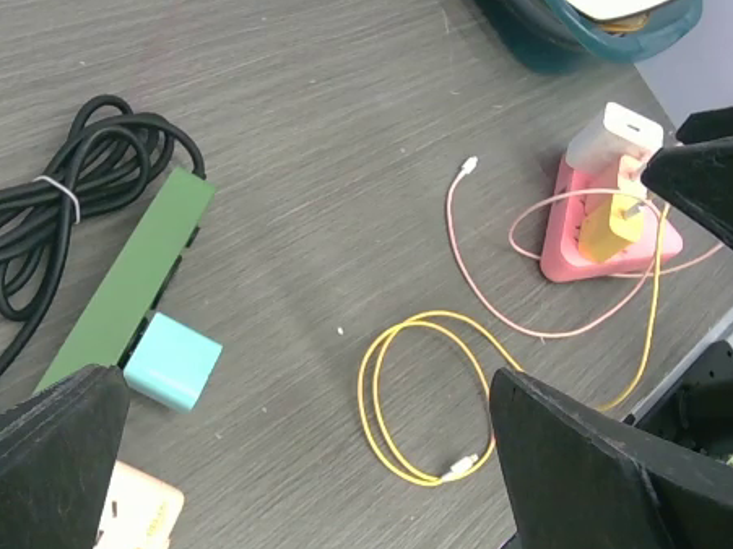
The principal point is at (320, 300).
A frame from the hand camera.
How is the green power strip positioned relative to the camera? Give its x, y, z in inches, where the axes are x forward, y right, z up. -> (13.2, -4.3, -0.4)
